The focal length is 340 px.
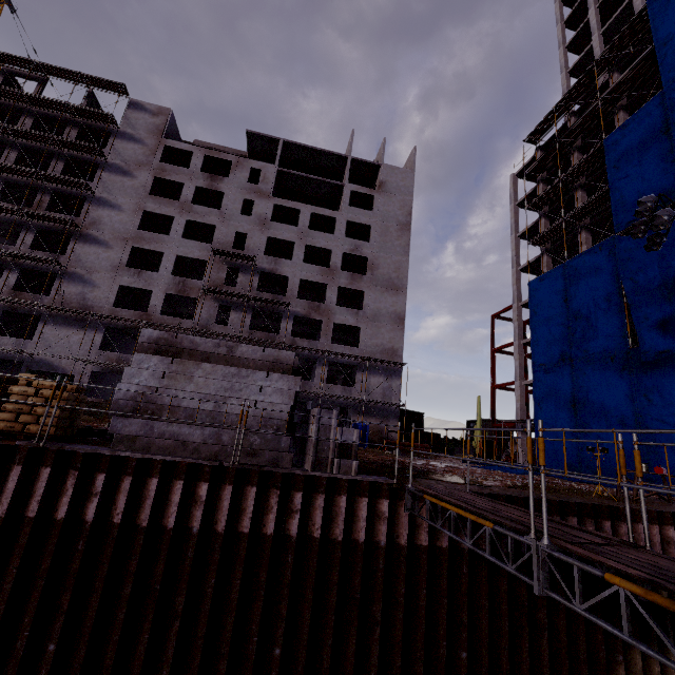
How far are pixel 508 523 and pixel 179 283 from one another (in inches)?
1304

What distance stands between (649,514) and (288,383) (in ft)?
33.6

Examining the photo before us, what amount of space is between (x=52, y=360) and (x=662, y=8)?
168 ft

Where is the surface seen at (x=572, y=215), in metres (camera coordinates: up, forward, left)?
(9.83, 27.23, -18.94)

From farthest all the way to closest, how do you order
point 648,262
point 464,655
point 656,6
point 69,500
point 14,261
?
point 14,261
point 656,6
point 648,262
point 464,655
point 69,500

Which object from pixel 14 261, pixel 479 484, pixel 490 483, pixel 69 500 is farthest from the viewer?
pixel 14 261

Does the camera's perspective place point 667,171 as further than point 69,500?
Yes

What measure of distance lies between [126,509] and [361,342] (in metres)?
28.2

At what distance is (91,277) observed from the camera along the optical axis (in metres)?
30.5

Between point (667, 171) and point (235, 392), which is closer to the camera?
point (235, 392)

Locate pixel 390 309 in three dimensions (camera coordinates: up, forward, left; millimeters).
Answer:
(2945, 35562, -5612)

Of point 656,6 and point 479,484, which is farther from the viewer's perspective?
point 656,6

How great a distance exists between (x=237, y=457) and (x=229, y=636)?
328 cm

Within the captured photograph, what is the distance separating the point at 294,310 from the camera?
110ft

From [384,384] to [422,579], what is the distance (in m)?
26.0

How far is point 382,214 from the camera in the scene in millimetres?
38375

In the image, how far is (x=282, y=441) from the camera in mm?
8266

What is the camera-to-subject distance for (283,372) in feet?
30.6

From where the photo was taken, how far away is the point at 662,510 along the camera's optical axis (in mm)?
9148

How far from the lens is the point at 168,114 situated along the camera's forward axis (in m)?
36.2

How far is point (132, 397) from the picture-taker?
787 centimetres

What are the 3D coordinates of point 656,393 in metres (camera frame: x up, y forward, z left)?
(-3.12, 18.67, -17.65)

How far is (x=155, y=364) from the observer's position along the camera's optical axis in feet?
26.8
